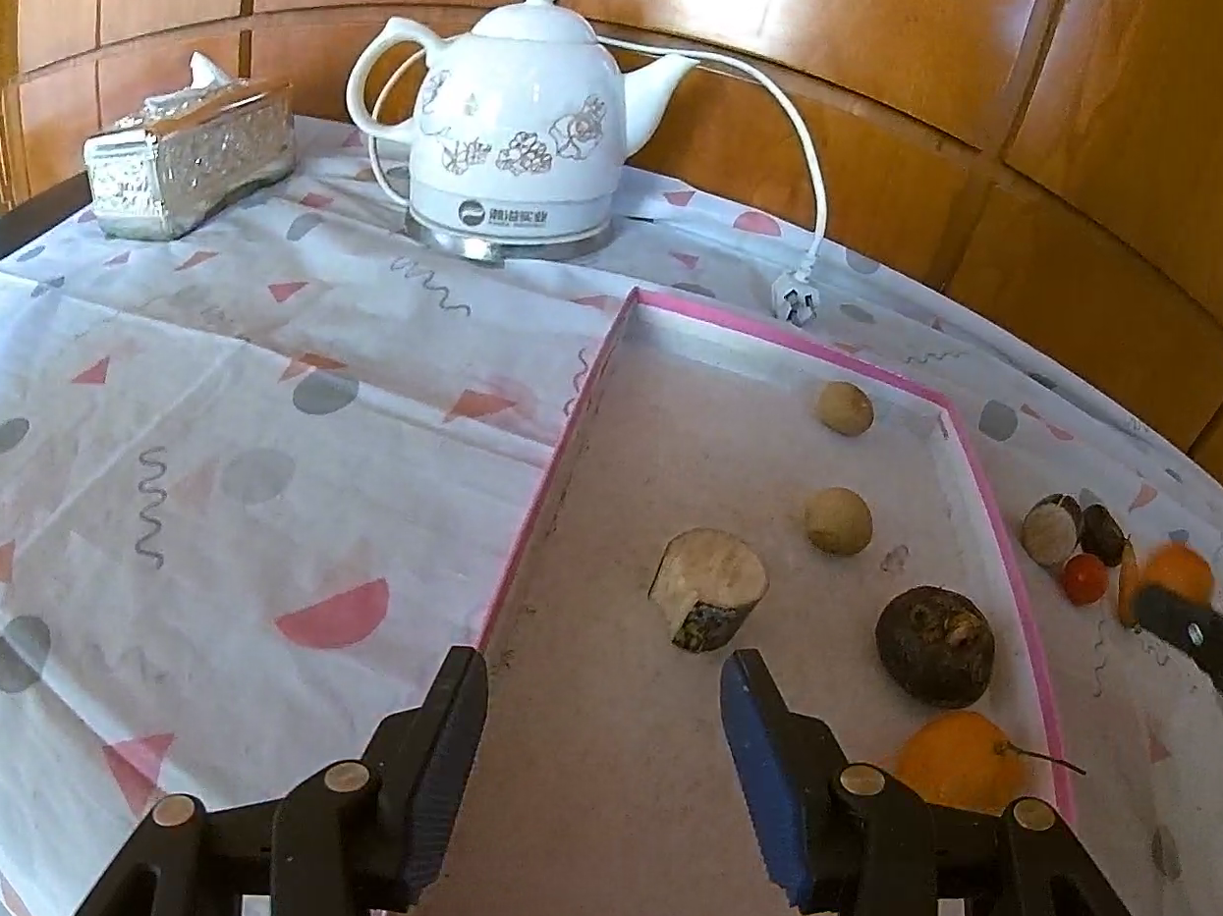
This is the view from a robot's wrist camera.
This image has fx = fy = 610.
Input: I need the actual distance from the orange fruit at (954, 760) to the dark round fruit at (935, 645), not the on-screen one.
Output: Approx. 1.8 in.
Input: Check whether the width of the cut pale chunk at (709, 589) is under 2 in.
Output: Yes.
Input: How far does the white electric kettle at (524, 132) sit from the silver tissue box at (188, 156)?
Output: Approx. 10.6 in.
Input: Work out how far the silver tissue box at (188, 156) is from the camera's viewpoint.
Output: Approx. 12.6 in.
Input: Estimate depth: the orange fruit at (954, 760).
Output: Approx. 5.5 in.
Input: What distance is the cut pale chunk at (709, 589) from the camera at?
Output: Approx. 6.8 in.
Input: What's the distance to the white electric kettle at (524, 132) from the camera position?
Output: Approx. 12.1 in.
